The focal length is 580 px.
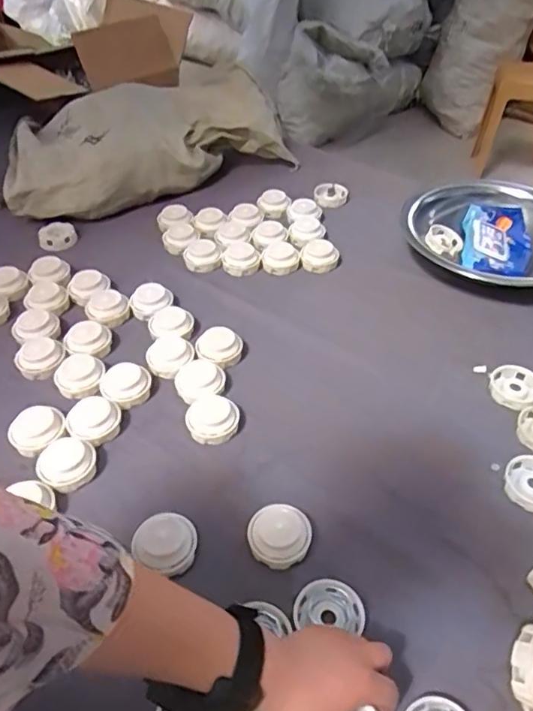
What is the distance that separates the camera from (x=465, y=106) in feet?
7.343

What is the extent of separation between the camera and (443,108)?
7.690 feet

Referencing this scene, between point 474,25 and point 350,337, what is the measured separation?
1.835 meters

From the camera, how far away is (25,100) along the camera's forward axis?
47.85 inches

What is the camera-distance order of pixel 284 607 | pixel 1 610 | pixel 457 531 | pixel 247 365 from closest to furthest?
pixel 1 610
pixel 284 607
pixel 457 531
pixel 247 365

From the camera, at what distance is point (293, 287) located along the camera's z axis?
859mm

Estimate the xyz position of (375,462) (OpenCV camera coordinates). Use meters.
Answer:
(0.122, 0.119, 0.646)

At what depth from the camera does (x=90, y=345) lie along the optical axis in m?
0.750

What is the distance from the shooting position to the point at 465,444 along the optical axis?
2.166 ft

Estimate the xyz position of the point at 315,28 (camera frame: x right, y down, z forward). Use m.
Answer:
(0.174, -1.155, 2.005)

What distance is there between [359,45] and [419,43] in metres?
0.344

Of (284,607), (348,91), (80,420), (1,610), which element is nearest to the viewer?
(1,610)

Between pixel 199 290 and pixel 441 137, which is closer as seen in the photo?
pixel 199 290

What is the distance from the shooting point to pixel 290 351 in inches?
30.51

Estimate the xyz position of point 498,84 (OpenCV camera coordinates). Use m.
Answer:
(0.817, -0.953, 1.990)

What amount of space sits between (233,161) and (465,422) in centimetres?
68.1

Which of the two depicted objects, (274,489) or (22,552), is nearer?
(22,552)

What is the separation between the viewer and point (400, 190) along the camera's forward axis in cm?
103.5

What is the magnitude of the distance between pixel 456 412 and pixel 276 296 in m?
0.308

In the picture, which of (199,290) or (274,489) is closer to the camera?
(274,489)

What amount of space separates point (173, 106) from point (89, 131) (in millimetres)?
189

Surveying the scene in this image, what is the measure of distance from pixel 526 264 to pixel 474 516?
0.454m

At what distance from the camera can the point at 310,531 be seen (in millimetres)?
566
